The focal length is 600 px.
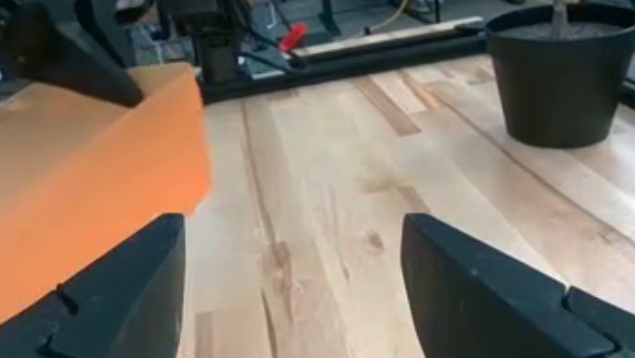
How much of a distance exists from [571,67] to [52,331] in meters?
0.49

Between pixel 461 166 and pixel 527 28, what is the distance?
147 millimetres

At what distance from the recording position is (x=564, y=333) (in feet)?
0.22

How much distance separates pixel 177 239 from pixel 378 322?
0.920 feet

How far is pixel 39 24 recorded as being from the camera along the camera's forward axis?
0.28m

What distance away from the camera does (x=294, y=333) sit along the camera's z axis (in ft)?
1.18

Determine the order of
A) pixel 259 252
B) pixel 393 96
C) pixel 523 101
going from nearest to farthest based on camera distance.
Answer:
pixel 259 252
pixel 523 101
pixel 393 96

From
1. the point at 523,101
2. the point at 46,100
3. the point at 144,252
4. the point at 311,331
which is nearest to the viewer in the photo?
the point at 144,252

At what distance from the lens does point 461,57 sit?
30.48 inches

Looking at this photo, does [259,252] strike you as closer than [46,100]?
No

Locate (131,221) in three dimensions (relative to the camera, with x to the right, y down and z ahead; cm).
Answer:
(-8.7, 2.0, 27.1)

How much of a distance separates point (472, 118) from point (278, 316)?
1.072 ft

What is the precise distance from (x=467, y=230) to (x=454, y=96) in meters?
0.26

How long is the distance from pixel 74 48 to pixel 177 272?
0.22 metres

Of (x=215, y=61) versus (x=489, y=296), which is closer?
(x=489, y=296)

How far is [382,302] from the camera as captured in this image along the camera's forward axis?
37.5 centimetres

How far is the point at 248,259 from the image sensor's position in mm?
429

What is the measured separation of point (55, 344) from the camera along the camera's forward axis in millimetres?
60

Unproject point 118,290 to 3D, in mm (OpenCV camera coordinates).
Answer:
(-25, 14, 74)

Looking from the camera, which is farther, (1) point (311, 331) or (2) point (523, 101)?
(2) point (523, 101)

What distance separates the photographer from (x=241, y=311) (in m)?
0.38

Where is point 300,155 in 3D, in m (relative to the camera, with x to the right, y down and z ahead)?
(-0.019, -0.023, 0.581)

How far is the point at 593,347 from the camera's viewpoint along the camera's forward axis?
6.5 centimetres
